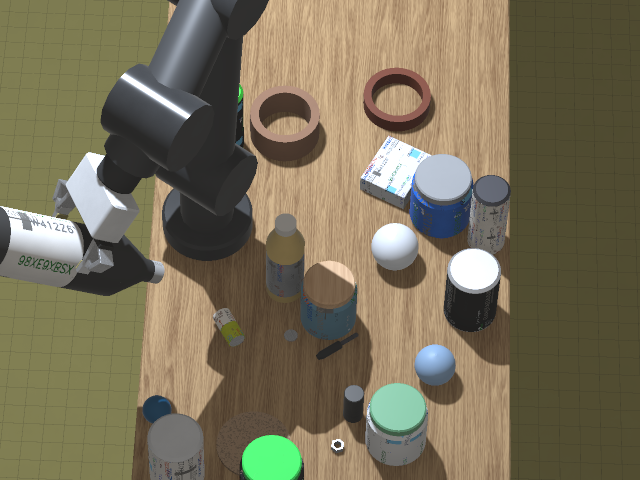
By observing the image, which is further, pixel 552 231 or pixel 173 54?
pixel 552 231

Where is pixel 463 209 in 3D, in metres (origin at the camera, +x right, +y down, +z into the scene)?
(0.203, -0.043, 4.095)

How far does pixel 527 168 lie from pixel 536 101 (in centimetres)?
14.9

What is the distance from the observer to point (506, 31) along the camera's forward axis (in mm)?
4349

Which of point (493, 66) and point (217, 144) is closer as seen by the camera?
point (217, 144)

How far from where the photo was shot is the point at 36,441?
4840 mm

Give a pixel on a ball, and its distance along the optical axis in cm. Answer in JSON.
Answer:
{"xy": [435, 365], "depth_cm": 396.7}

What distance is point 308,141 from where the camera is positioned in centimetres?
419.4

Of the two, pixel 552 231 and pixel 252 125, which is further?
pixel 552 231

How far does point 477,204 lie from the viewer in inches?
158.70

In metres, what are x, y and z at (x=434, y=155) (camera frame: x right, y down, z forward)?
(0.162, -0.120, 4.103)

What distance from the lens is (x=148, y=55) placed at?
5.282 meters

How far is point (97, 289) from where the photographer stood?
12.445ft

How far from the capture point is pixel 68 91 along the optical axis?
523.5 cm

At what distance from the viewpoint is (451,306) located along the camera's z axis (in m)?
4.023

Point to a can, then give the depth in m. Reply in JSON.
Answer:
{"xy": [176, 448], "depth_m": 3.824}

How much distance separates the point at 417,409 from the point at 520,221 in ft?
4.148

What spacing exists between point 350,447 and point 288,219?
12.70 inches

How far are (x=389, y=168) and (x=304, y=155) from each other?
13.2 cm
